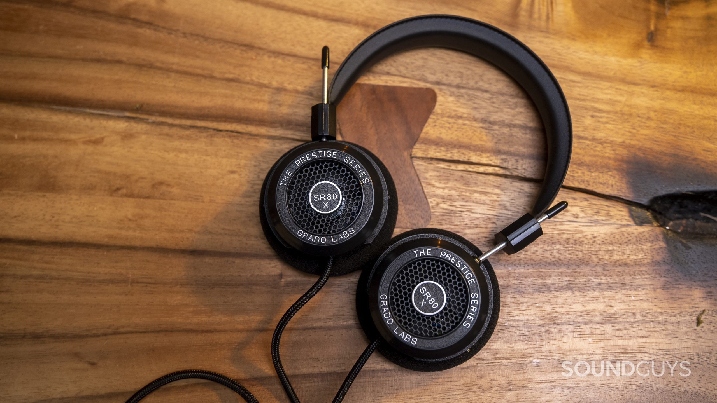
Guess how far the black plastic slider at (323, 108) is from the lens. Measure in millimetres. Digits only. 252
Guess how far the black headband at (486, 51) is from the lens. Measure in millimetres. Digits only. 277
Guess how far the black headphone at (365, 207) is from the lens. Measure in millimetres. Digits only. 238
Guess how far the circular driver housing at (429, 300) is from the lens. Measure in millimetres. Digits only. 229
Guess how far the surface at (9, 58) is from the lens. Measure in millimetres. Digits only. 277
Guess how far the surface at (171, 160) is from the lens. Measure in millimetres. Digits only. 271
